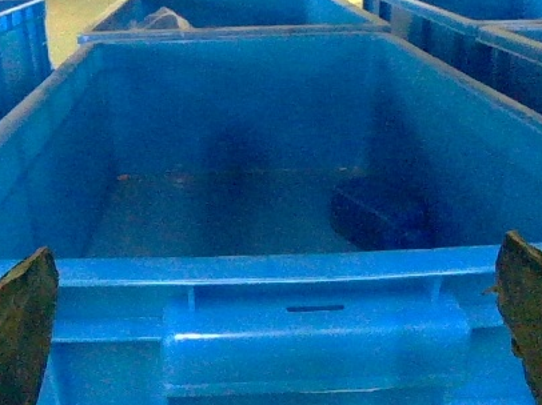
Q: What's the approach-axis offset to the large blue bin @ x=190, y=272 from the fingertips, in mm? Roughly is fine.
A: 54
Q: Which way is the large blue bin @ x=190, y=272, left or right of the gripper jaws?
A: left
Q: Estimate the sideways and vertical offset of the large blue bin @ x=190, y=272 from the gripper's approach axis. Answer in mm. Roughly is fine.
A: left: 20, down: 51
